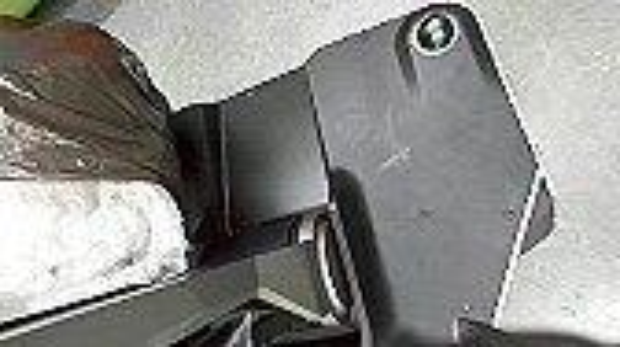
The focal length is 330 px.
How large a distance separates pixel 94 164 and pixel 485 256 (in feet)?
1.346

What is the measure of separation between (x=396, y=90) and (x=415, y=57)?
0.154ft

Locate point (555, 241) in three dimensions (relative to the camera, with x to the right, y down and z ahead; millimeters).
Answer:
(432, 120, 584)

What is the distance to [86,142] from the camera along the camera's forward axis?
1.070 ft

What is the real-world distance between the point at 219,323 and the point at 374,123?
0.287 metres

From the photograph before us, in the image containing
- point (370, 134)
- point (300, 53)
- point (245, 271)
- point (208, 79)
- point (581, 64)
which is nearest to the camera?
point (245, 271)

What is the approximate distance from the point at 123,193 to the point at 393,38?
369 millimetres

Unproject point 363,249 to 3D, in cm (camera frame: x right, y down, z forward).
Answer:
(6.2, 8.7, 38.4)

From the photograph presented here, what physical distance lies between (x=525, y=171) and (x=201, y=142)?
44.2 centimetres

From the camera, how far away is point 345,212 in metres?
0.401

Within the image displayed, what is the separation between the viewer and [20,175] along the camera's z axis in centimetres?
28.7

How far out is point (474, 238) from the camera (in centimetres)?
35.9

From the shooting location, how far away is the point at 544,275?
1.929 ft

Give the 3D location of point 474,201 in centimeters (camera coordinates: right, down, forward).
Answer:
(18.1, 3.0, 36.6)

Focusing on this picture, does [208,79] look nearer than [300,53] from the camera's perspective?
No

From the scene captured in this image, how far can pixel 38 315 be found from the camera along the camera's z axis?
0.614 feet

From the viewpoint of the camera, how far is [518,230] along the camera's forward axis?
0.346m

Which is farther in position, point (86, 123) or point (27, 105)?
point (86, 123)

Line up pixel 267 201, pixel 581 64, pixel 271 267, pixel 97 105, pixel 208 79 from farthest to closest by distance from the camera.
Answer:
pixel 208 79 > pixel 581 64 > pixel 267 201 > pixel 97 105 > pixel 271 267

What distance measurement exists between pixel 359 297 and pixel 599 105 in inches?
21.86

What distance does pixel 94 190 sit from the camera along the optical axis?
0.327 meters

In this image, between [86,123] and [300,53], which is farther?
[300,53]

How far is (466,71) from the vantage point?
39.4cm
